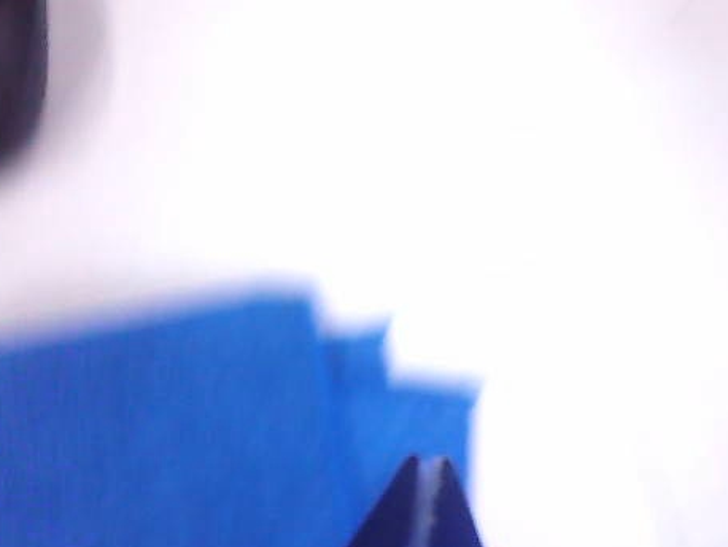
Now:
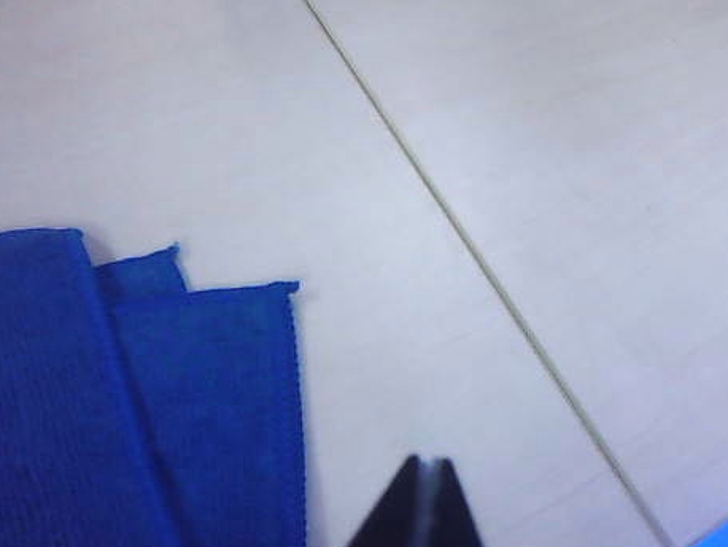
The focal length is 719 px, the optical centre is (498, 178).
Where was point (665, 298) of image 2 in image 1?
out of view
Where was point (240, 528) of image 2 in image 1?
out of view
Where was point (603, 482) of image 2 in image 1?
out of view
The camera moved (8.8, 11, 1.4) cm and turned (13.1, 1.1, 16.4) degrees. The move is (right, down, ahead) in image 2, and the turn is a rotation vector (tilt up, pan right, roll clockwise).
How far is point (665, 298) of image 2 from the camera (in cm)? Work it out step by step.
In image 1: out of view, so can't triangulate
Estimated depth ≈ 27.4 cm
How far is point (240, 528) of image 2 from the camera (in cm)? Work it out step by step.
In image 1: out of view, so can't triangulate
Estimated depth ≈ 19.6 cm
